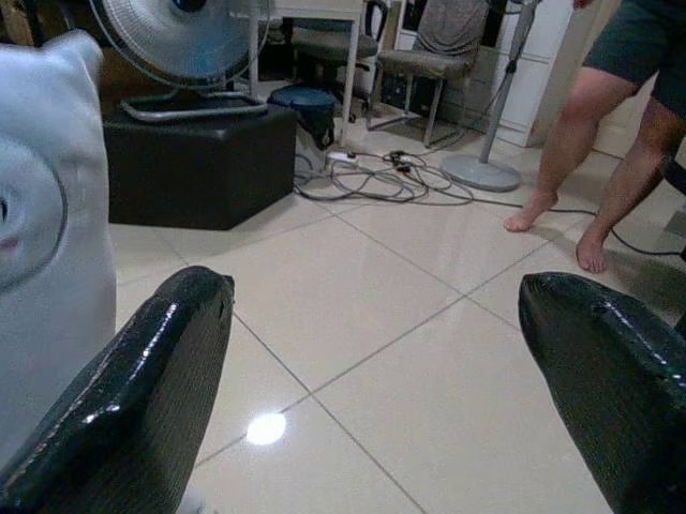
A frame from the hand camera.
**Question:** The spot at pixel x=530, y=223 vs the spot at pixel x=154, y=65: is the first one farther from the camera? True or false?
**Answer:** True.

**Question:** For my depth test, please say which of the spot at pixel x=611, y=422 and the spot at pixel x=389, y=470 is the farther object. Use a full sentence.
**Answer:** Checking the spot at pixel x=611, y=422 against the spot at pixel x=389, y=470, the farther from the camera turns out to be the spot at pixel x=389, y=470.

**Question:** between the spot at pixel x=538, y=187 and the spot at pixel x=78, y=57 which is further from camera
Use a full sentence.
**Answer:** Ranking the spot at pixel x=538, y=187 and the spot at pixel x=78, y=57 by depth, the farther comes out as the spot at pixel x=538, y=187.

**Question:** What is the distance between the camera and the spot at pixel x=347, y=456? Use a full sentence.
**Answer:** In camera coordinates, the spot at pixel x=347, y=456 has a depth of 73.1 cm.

